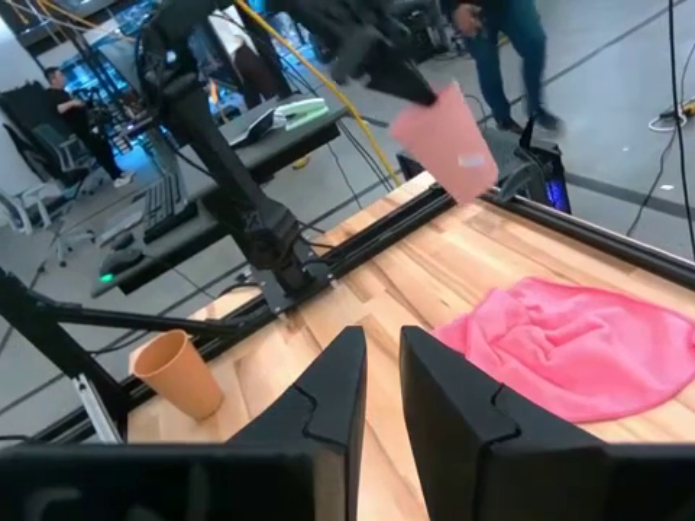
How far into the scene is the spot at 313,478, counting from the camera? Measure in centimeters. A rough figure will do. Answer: ~4 cm
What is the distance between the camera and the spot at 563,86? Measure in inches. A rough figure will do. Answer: ~132 in
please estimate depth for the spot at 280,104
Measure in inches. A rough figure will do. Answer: ~55 in
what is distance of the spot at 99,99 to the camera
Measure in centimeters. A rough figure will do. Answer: ~497 cm
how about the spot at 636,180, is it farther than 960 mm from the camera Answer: Yes
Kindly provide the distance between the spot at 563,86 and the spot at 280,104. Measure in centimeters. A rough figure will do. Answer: ~272 cm
